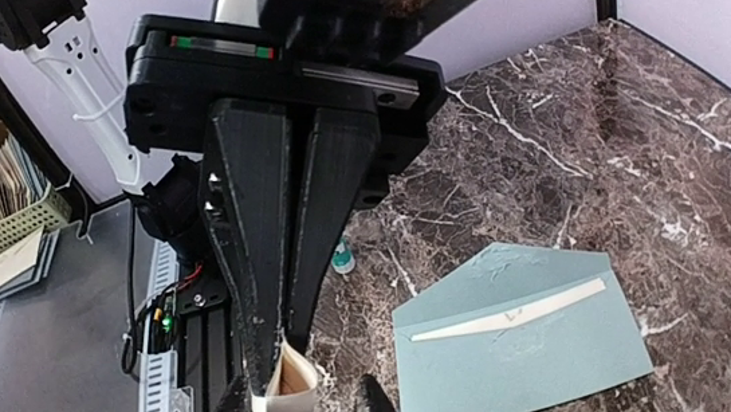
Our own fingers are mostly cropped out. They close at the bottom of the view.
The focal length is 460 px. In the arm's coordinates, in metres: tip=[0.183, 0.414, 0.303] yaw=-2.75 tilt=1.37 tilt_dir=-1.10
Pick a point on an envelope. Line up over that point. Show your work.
Envelope: at (526, 330)
Where the gripper would land: (303, 394)
Error right in the picture ~ 0.106 m
Error up in the picture ~ 0.146 m
Picture right, in the arm's axes = (cos(yaw), sin(yaw)) = (cos(-2.75), sin(-2.75)) = (-0.924, -0.382)
Picture up, in the arm's axes = (-sin(yaw), cos(yaw)) = (0.382, -0.924)
Move = error right * picture right + error up * picture up = 0.106 * (-0.924, -0.382) + 0.146 * (0.382, -0.924) = (-0.042, -0.175) m
Goal = tip + move = (0.183, 0.414) + (-0.042, -0.175) = (0.141, 0.239) m
Length of the move = sqrt((-0.042)**2 + (-0.175)**2) = 0.180 m
Lined up to begin with (within 0.02 m)? 0.180 >= 0.02, so no
